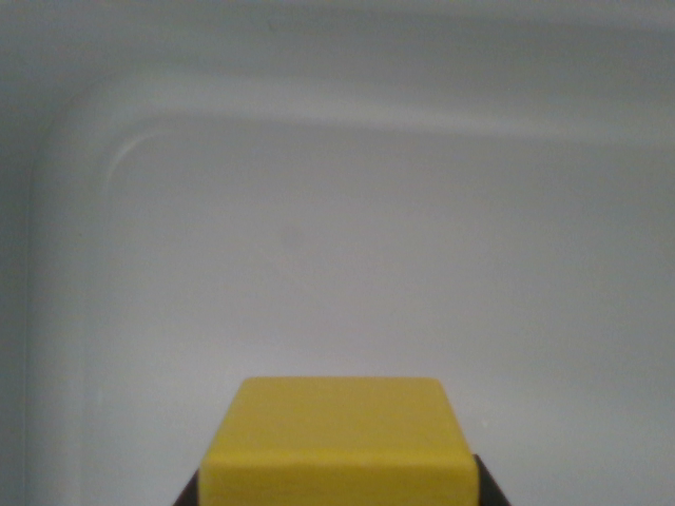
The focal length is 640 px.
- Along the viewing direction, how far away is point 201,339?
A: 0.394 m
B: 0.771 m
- A
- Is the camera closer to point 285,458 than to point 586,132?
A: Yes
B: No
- A
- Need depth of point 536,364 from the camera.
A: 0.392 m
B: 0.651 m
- A
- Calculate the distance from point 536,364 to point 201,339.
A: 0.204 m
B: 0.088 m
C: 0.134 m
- A
